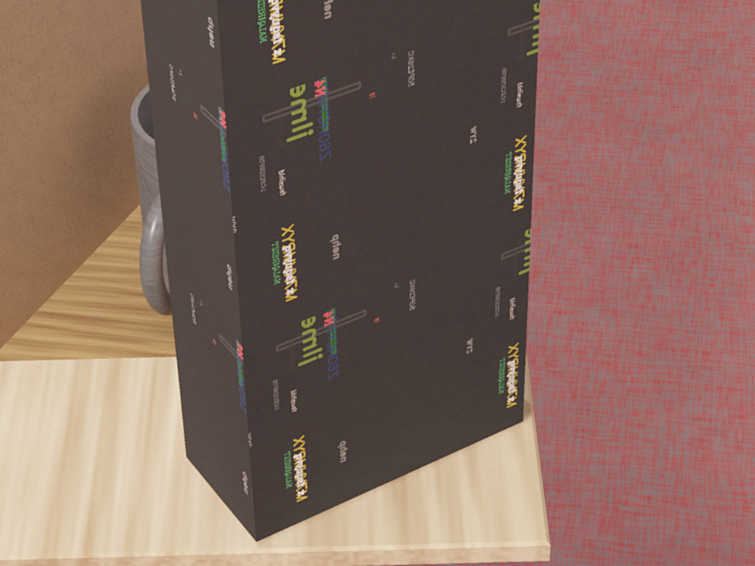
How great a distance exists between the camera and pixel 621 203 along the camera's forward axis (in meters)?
2.21

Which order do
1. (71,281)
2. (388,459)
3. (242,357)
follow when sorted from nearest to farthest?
(242,357) < (388,459) < (71,281)

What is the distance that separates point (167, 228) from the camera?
54.1cm

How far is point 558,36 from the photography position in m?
2.49

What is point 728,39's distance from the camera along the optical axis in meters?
2.48

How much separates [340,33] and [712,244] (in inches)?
67.08

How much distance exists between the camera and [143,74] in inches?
37.32

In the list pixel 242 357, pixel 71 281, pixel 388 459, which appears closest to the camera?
pixel 242 357

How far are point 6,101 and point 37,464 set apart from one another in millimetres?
288

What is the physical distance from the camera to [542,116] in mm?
2347

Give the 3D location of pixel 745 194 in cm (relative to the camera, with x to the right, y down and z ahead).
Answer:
(40.4, -9.8, 222.0)

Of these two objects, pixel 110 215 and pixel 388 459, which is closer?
pixel 388 459

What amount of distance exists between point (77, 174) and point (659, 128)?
4.878 feet

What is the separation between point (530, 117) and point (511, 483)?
0.11 metres

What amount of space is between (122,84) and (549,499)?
1000mm

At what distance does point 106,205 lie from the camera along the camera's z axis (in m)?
0.95

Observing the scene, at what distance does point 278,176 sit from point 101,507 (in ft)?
0.44

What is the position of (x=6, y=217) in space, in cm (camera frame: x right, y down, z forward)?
(-16.0, -2.8, 87.0)

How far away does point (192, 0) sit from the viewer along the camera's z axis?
18.58 inches

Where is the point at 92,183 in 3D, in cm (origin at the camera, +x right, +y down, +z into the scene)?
(-13.1, -4.6, 93.1)

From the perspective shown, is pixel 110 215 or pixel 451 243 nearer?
pixel 451 243

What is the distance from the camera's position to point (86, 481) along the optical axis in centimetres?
58.9
